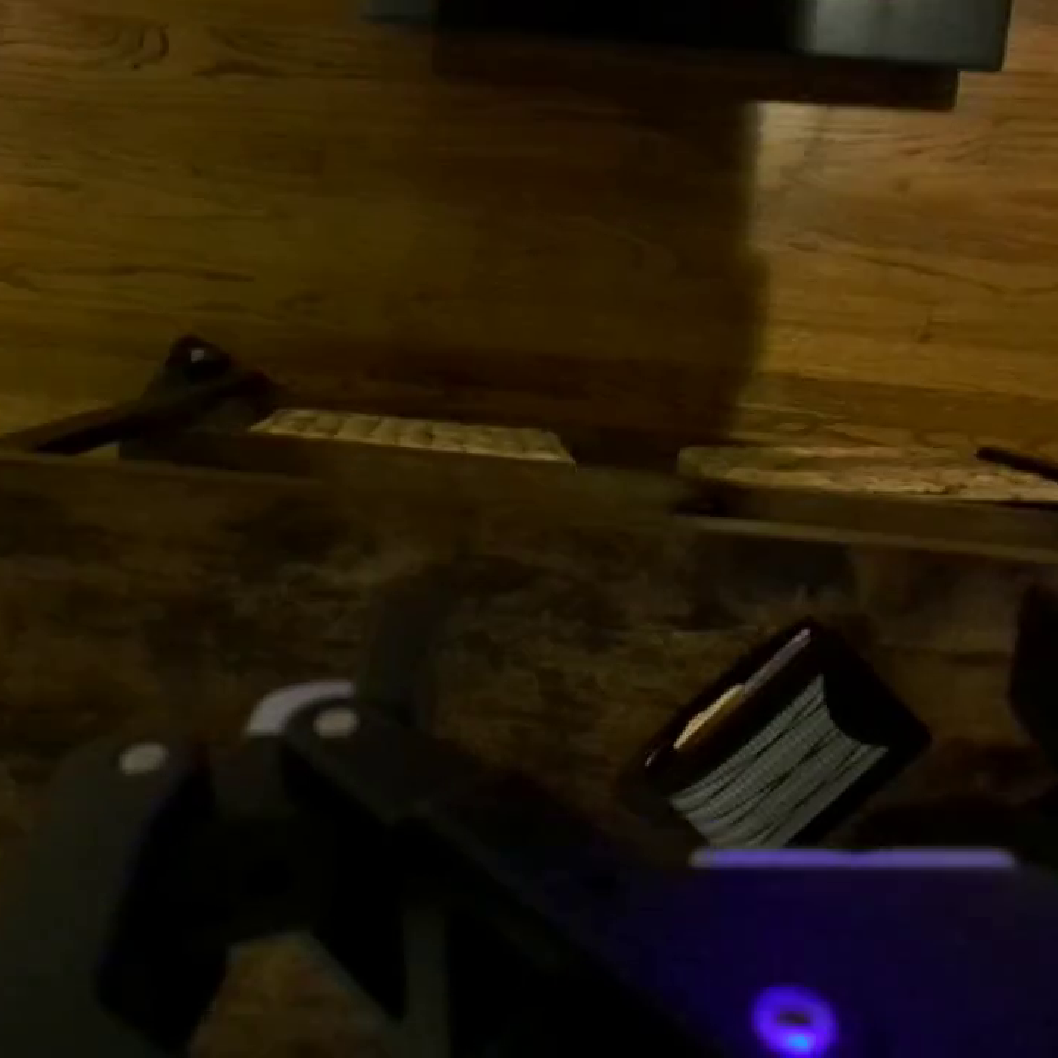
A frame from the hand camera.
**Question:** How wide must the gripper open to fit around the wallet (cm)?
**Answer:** 11.3 cm

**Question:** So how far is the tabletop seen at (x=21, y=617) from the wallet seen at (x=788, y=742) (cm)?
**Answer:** 36.0 cm

